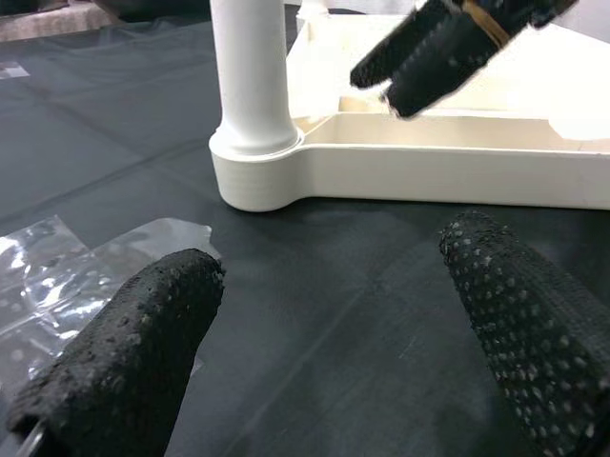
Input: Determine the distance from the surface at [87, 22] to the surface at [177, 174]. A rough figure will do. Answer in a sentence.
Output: My estimate is 993 millimeters.
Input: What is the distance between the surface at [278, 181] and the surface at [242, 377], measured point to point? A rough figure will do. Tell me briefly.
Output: roughly 111 millimeters
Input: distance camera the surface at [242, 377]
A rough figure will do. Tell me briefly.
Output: About 141 millimeters from the camera.
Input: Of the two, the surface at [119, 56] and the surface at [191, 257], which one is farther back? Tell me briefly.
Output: The surface at [119, 56], by depth.
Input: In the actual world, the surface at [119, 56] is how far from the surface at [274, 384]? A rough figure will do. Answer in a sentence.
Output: It's about 544 millimeters.
